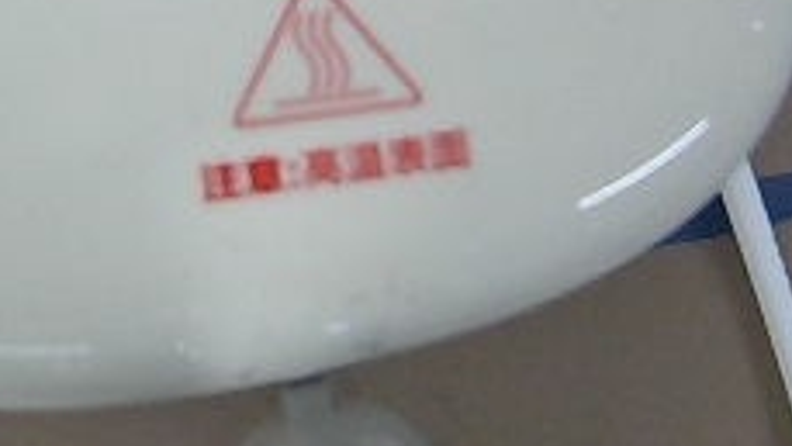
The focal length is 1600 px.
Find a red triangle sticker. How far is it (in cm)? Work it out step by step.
Position in the image: (319, 67)
Opposite edges: (269, 45), (398, 110)
Apparent size = √((398 − 269)² + (110 − 45)²) = 144 px
Real size ≈ 1.4 cm
Distance = focal length × real size ÷ apparent size = 1600 × 1.4 ÷ 144 = 15.6 cm
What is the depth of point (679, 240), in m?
0.314
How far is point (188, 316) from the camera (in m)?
0.149
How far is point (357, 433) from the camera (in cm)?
16.5
